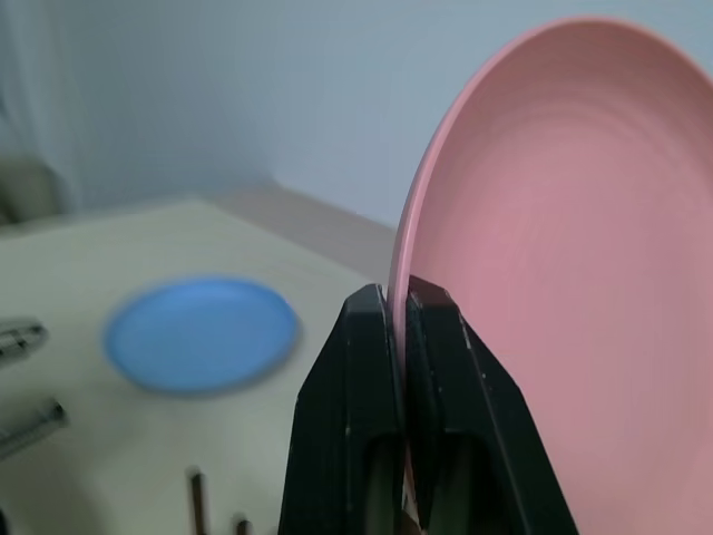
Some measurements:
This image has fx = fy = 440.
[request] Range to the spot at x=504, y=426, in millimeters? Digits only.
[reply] 61
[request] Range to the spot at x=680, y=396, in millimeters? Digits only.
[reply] 152
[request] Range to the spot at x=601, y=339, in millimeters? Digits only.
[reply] 141
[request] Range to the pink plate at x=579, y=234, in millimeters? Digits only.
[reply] 140
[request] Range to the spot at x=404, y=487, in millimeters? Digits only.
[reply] 75
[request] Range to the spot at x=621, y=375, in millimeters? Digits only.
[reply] 145
